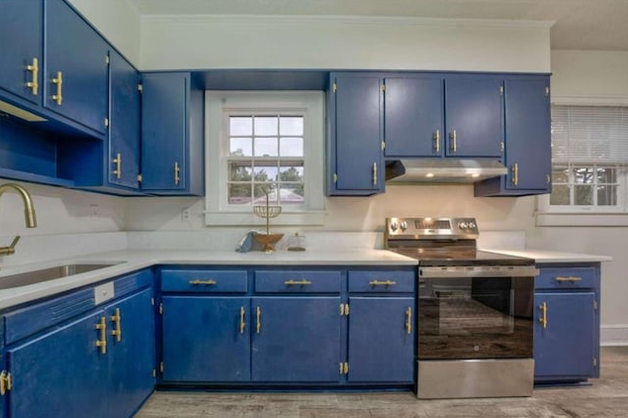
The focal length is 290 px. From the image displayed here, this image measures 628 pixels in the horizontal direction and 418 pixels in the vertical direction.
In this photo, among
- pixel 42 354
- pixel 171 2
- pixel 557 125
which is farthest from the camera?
pixel 557 125

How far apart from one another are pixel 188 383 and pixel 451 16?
3.48 m

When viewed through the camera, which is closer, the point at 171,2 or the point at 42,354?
the point at 42,354

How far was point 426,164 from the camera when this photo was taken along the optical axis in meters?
2.24

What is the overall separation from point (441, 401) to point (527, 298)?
910 millimetres

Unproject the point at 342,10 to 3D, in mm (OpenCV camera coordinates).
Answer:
(235, -1618, 2407)

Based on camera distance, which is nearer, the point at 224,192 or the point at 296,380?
the point at 296,380

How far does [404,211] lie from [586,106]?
2082 millimetres

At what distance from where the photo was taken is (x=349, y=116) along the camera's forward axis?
232 cm

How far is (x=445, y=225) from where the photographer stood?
257cm

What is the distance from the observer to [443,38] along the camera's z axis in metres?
2.53

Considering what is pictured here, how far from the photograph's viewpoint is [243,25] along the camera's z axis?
249cm

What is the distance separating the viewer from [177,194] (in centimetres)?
236

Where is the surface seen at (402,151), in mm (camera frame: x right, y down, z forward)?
(697, -458, 2335)

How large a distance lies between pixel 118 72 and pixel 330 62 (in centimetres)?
159

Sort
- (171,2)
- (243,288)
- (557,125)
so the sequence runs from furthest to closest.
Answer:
(557,125) → (171,2) → (243,288)

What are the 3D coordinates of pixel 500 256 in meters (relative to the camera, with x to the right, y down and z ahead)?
(1.34, 0.34, 2.11)

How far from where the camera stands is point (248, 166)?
275 centimetres

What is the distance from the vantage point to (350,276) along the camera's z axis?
199 centimetres

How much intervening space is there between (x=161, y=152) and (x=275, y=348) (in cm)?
168

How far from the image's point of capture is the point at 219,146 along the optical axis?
2663 mm

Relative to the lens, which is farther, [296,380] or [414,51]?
[414,51]

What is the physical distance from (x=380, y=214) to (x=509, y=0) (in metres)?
1.94
